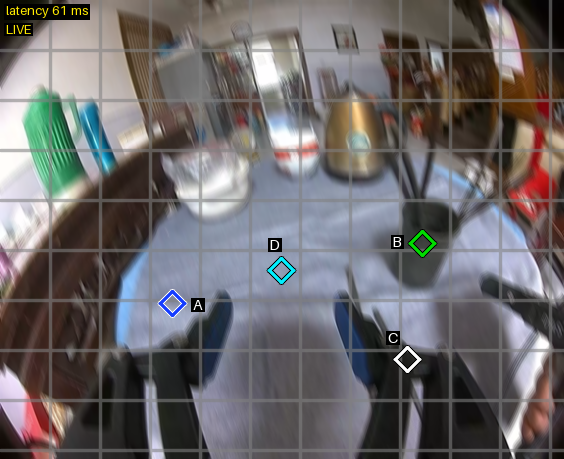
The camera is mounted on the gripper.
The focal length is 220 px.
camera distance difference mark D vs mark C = 269 mm
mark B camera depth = 204 mm
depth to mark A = 314 mm
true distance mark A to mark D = 189 mm
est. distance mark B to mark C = 186 mm
